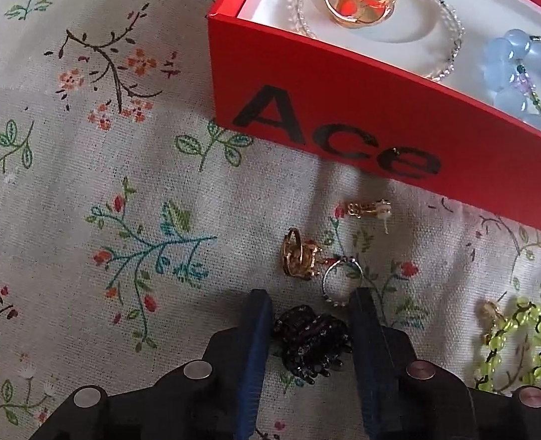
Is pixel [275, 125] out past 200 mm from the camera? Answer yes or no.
No.

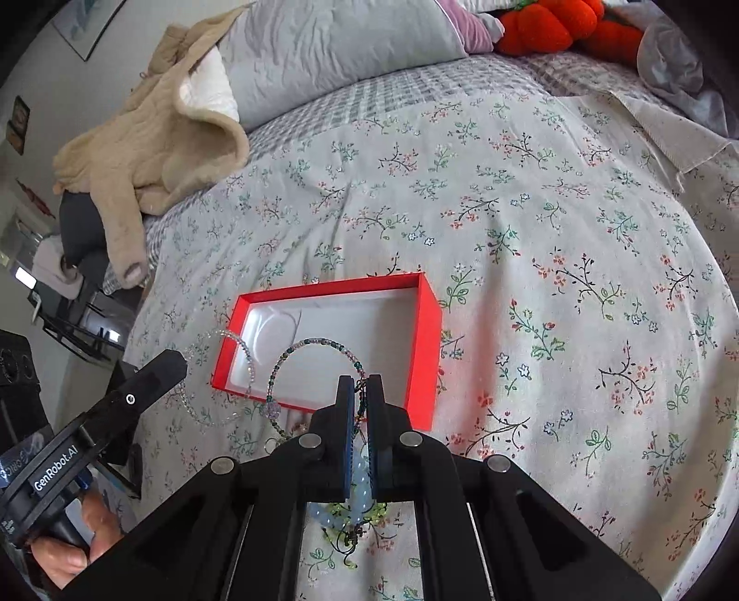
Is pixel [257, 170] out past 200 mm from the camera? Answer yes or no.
Yes.

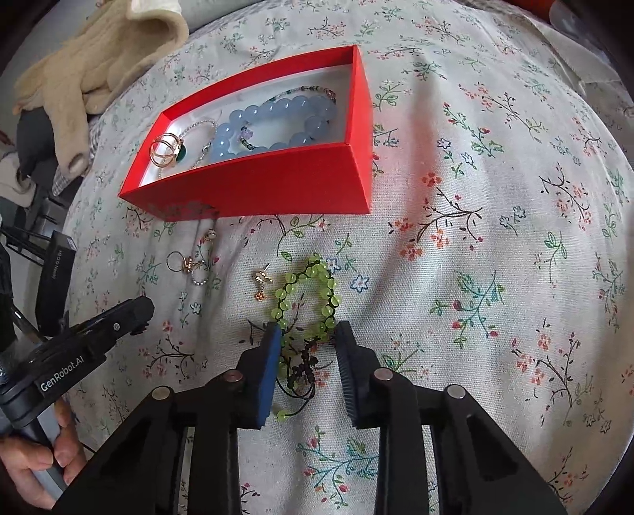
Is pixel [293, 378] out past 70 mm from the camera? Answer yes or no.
Yes.

